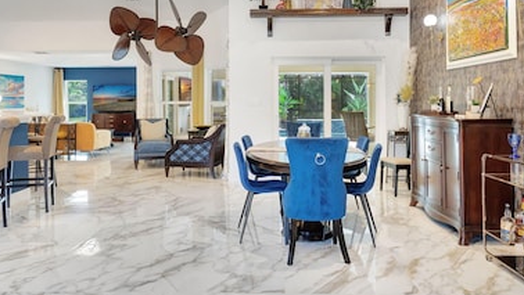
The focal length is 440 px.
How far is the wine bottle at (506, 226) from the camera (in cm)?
327.1
